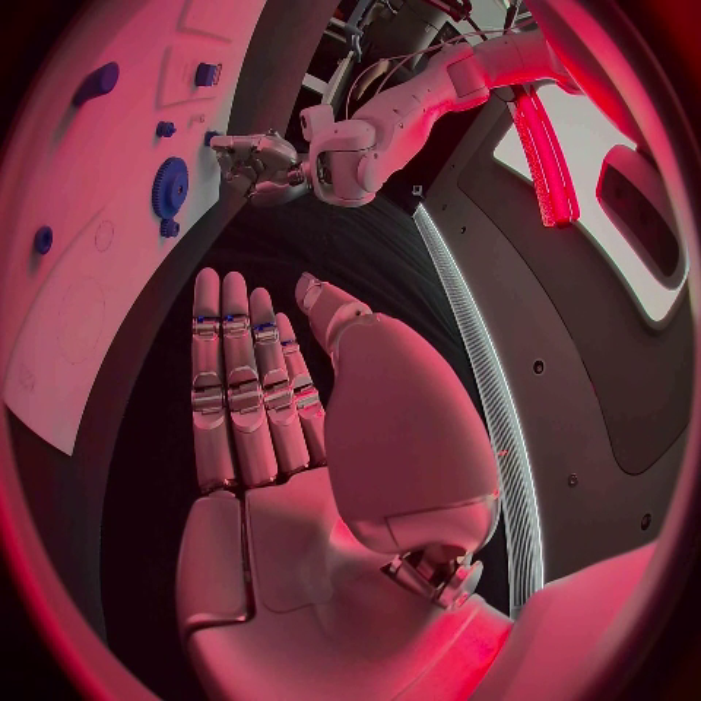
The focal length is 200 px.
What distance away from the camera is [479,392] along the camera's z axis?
3.925 ft

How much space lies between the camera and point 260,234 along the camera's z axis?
2.463 ft

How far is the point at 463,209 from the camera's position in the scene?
173.5 cm

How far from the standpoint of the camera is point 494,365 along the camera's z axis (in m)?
1.170

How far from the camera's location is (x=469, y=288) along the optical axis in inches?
60.29

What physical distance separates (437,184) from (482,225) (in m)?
1.181

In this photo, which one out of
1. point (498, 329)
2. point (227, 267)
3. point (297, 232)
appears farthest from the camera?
point (498, 329)

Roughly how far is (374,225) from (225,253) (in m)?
1.245

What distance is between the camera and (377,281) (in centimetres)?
107.5

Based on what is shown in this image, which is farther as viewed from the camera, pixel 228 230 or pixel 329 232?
pixel 329 232

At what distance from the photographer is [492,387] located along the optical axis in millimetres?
1126

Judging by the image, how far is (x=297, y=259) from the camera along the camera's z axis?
79.9cm

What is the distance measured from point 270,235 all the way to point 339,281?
1.162ft

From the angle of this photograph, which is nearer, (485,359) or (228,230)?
(228,230)

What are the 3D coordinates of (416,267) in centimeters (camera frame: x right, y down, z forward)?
(61.4, -56.0, 155.2)

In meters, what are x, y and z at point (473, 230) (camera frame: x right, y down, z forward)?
(1.288, -0.961, 1.574)

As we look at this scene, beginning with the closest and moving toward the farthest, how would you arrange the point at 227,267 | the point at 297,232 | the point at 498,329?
the point at 227,267
the point at 297,232
the point at 498,329

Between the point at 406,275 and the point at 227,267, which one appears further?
the point at 406,275

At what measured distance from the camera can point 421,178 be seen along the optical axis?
7.736 ft

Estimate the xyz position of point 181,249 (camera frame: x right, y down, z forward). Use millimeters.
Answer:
(-264, -132, 238)

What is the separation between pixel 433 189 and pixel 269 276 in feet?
9.191

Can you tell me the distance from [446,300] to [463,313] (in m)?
0.197

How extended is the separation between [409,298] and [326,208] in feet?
2.413
